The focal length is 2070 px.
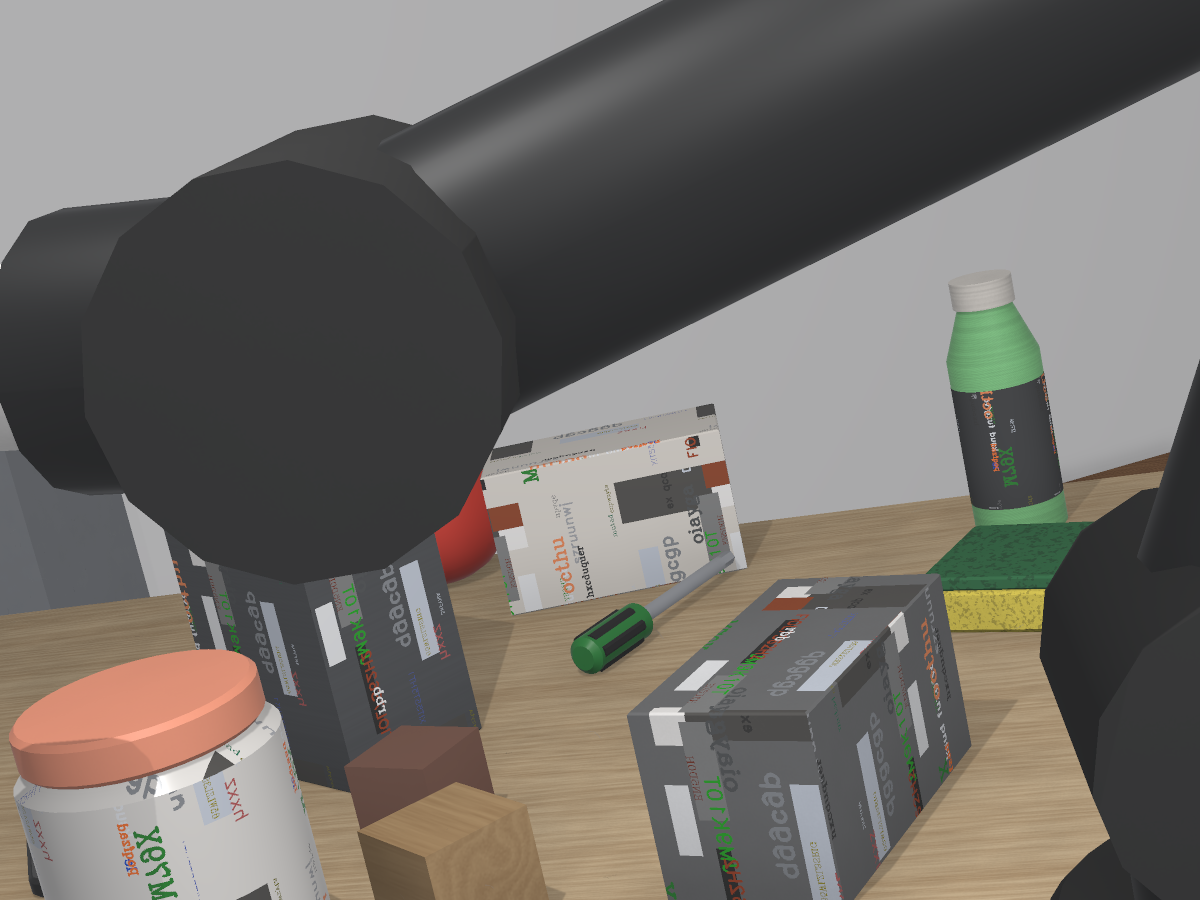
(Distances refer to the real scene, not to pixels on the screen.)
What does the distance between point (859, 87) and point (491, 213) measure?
84 mm

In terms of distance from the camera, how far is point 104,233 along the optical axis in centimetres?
47.3

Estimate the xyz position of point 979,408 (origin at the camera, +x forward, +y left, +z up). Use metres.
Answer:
(0.987, -0.181, 0.020)

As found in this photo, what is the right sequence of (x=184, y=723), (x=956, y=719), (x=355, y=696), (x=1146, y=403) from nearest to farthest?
(x=184, y=723) < (x=956, y=719) < (x=355, y=696) < (x=1146, y=403)

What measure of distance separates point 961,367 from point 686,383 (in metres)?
2.75

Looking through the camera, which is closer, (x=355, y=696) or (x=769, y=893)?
(x=769, y=893)

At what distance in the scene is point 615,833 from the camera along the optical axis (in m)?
0.77

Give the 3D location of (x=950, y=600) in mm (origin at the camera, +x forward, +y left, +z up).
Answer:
(887, -150, -65)

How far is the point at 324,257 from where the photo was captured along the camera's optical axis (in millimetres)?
426

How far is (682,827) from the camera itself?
0.69 meters

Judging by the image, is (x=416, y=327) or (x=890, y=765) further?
(x=890, y=765)

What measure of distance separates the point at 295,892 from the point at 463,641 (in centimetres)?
36.9

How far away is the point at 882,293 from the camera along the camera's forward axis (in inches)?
149.56

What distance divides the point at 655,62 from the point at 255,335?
4.15 inches

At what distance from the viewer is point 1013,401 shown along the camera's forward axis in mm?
982

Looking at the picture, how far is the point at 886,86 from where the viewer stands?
446 millimetres

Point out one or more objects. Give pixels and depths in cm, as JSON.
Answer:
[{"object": "jar", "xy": [164, 786], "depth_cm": 63.2}]

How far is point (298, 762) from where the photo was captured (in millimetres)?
884
